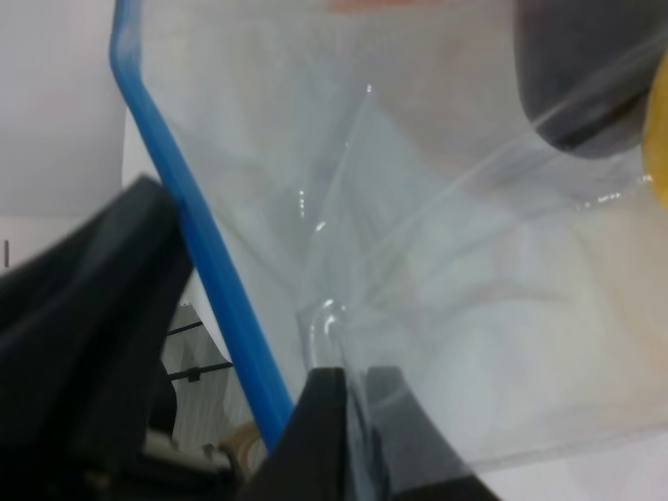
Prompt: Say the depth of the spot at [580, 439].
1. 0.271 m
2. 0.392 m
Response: 1

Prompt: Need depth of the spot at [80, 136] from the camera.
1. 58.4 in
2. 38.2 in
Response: 2

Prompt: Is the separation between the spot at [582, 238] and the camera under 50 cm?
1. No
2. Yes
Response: 2

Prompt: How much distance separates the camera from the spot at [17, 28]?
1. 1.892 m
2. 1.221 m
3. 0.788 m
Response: 3

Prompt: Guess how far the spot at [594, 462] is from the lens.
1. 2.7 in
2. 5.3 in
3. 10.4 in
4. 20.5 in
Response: 3

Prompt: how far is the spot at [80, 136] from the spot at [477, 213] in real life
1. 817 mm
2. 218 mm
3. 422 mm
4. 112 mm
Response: 1

